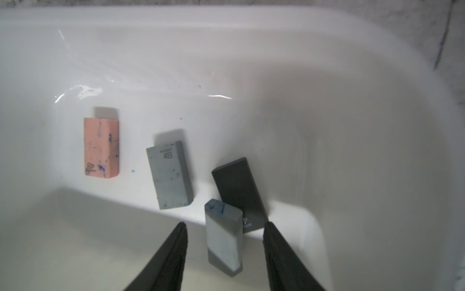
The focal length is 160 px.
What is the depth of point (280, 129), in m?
0.108
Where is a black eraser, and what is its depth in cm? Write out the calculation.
Location: (233, 177)
Opposite edges: (228, 163), (252, 230)
Apparent size = sqrt((252 - 228)^2 + (230 - 163)^2) = 71 px
Physical size ≈ 4.7 cm
Distance = focal length * physical size / apparent size = 160 * 4.7 / 71 = 10.6 cm
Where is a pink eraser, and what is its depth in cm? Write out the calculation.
Location: (100, 129)
Opposite edges: (101, 118), (101, 177)
Apparent size = 177 - 118 = 59 px
Physical size ≈ 4.3 cm
Distance = focal length * physical size / apparent size = 160 * 4.3 / 59 = 11.7 cm
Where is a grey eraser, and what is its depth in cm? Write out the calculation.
Location: (167, 160)
Opposite edges: (163, 144), (177, 207)
Apparent size = sqrt((177 - 163)^2 + (207 - 144)^2) = 65 px
Physical size ≈ 4.4 cm
Distance = focal length * physical size / apparent size = 160 * 4.4 / 65 = 10.8 cm
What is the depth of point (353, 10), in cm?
9.7
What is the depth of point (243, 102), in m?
0.109
